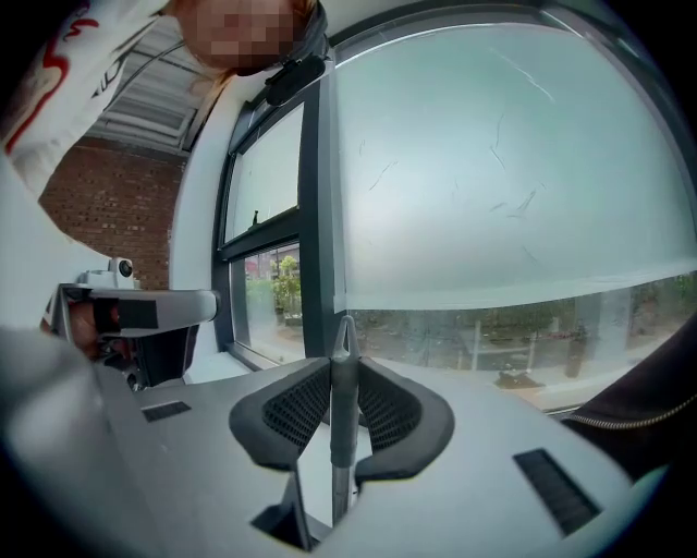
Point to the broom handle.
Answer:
(337, 437)

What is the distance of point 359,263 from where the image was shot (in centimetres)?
52.6

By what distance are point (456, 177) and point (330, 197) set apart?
1.283 ft

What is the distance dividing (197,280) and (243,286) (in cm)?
35.0

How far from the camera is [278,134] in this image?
0.746m

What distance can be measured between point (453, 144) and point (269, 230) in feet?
2.362

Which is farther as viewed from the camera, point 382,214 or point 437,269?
point 382,214

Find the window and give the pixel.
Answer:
[502, 164]

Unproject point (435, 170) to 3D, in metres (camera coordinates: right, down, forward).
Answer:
(0.259, -0.305, 0.399)

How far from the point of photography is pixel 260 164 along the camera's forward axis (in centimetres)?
81.6

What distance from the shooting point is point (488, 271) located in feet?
1.113

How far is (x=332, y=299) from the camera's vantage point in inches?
19.27

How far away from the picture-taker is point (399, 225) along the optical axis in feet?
1.510

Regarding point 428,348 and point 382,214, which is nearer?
point 428,348

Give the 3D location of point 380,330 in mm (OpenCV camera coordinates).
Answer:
(108, 175, 497)

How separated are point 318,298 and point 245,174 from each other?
1.065 meters

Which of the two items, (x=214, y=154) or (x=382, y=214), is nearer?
(x=382, y=214)

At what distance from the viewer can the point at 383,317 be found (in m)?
0.492

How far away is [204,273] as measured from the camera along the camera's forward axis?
918mm
